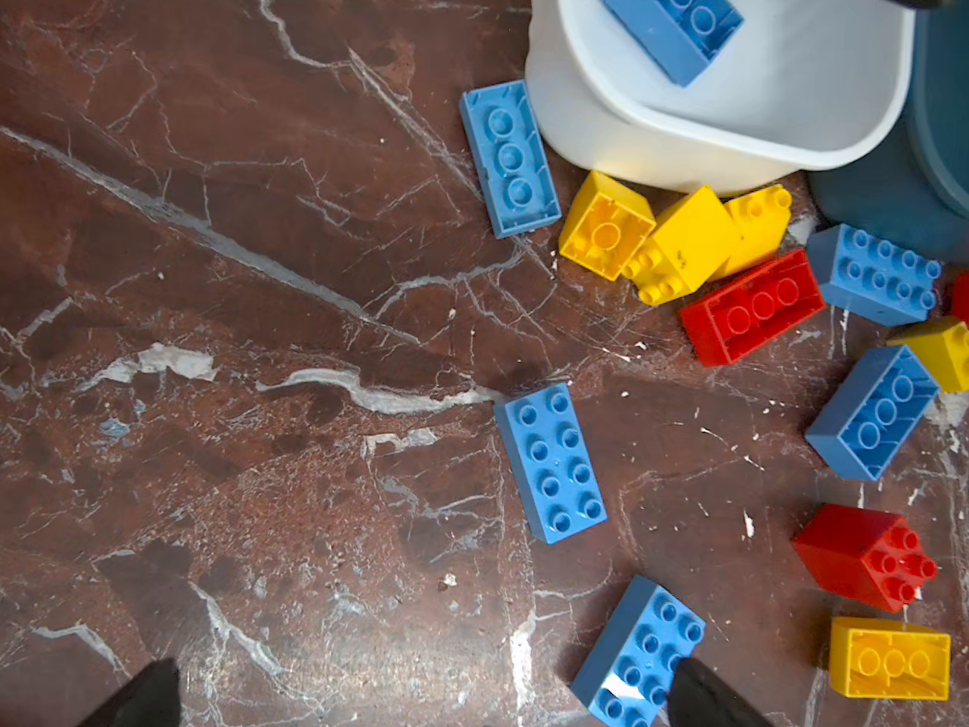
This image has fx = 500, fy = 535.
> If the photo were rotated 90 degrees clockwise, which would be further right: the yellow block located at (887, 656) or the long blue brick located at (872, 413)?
the long blue brick
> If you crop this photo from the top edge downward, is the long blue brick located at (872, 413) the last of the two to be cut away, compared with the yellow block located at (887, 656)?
no
